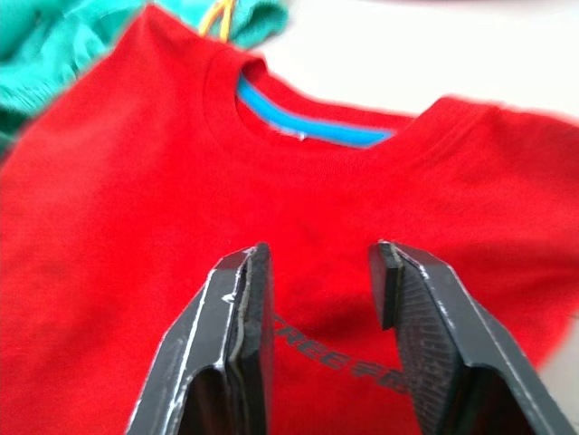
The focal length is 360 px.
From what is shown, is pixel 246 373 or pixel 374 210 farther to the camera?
pixel 374 210

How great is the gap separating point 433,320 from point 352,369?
0.038 meters

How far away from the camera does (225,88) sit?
179 mm

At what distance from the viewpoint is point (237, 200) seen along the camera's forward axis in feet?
0.491

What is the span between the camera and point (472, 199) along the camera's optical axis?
12.4 centimetres

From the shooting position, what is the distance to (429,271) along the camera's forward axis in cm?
7.3

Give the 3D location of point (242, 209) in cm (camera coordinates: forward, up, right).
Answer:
(14.7, 0.3, -1.9)

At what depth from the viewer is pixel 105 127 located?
0.167m

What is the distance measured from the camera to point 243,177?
155 mm

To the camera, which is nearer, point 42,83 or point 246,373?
point 246,373

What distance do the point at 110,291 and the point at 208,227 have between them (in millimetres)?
43

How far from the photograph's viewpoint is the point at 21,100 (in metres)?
0.203

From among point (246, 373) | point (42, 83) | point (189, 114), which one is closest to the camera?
point (246, 373)

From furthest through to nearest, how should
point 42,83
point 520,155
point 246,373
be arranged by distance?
point 42,83 → point 520,155 → point 246,373

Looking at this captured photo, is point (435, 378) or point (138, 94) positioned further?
point (138, 94)

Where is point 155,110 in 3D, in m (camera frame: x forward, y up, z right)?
(0.171, 0.052, -0.065)

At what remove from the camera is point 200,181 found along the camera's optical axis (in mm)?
156

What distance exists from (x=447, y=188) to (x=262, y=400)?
4.07 inches

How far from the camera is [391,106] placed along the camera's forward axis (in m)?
0.173

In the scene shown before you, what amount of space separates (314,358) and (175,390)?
55 mm

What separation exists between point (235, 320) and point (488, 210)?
0.098 metres

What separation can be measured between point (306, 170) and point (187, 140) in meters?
0.059

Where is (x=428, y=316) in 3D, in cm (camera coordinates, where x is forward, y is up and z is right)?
(6.8, -1.9, 2.7)
